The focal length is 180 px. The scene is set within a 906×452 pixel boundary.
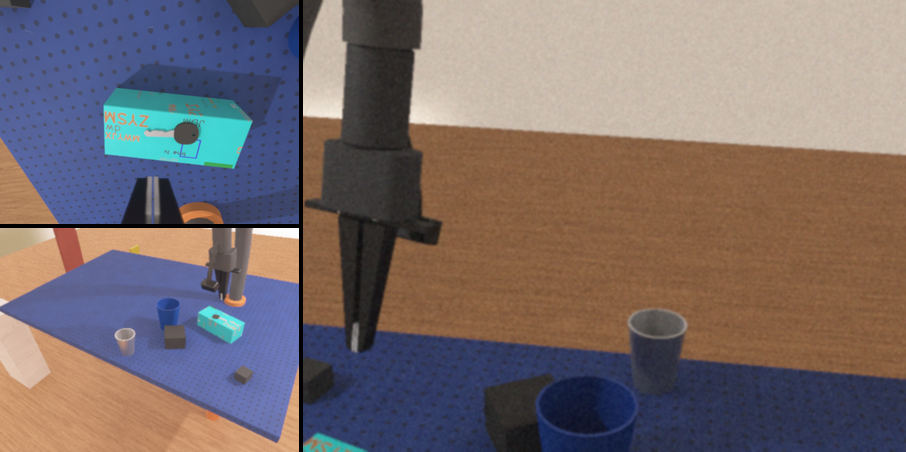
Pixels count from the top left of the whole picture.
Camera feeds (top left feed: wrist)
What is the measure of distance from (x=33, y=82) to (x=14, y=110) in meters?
0.063

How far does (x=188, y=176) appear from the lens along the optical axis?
30.5cm

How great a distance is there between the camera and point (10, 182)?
1.687 m

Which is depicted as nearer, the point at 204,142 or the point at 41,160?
the point at 204,142

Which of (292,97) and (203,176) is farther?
(203,176)

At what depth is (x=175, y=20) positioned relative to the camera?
20.4 cm

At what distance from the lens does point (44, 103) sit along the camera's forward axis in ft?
0.859

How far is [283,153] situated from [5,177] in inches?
84.87

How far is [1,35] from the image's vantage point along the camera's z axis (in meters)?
0.224

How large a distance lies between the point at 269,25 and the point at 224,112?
9.1cm

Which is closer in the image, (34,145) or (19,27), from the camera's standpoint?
(19,27)

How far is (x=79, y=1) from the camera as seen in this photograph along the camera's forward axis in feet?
0.662

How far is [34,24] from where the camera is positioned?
21.5 centimetres

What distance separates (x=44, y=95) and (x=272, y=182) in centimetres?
39.1

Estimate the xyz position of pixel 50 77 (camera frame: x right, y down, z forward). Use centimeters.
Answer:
(-13.7, -4.7, 24.4)

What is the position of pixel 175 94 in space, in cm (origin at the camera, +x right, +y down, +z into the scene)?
(3.6, -2.4, 24.1)

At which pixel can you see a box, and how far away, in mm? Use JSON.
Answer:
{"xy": [165, 115], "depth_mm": 191}

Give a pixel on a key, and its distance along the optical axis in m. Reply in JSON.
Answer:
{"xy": [178, 133], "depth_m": 0.195}

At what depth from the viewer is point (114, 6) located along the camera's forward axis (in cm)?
20.2
